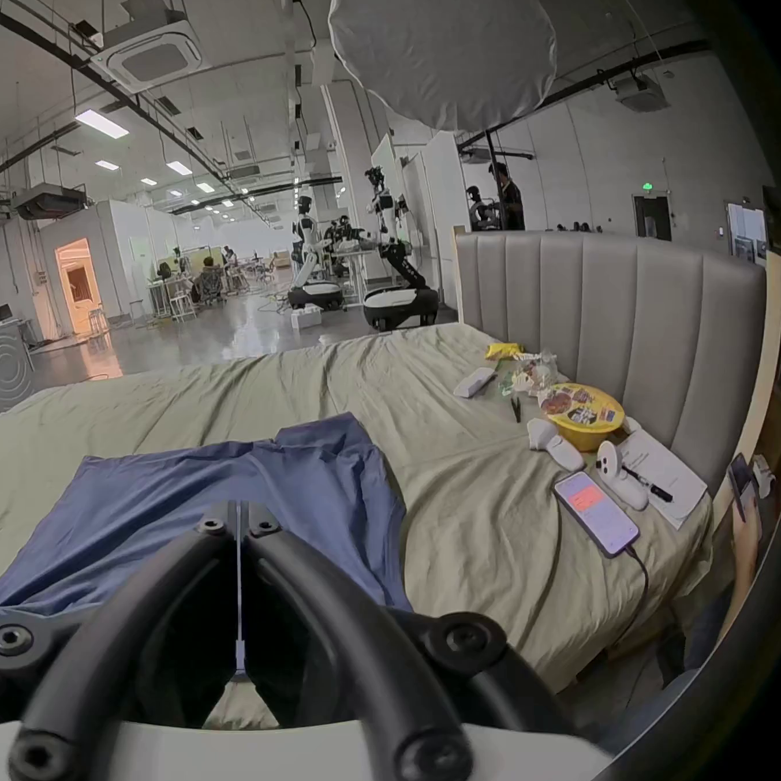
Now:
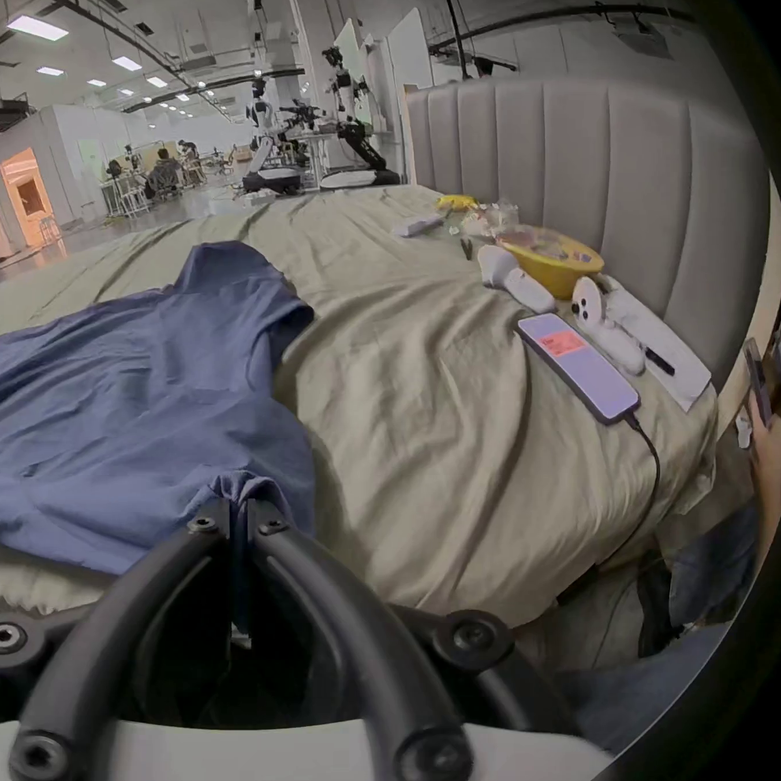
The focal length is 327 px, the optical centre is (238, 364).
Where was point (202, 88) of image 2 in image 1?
[246, 194]
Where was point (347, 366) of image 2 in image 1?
[438, 537]
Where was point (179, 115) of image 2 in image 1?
[222, 219]
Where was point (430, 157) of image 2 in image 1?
[478, 299]
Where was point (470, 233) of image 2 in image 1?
[518, 390]
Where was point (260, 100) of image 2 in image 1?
[305, 216]
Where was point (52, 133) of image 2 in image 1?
[106, 226]
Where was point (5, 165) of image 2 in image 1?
[60, 251]
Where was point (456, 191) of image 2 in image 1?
[503, 336]
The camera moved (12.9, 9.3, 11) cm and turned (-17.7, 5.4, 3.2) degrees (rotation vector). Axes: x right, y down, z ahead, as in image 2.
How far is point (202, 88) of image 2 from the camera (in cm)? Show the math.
Match in image 1: (246, 194)
Lens distortion: too large to triangulate
Depth: about 552.8 cm
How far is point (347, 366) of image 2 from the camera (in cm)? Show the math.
Match in image 1: (438, 537)
Lens distortion: too large to triangulate
Depth: about 29.4 cm
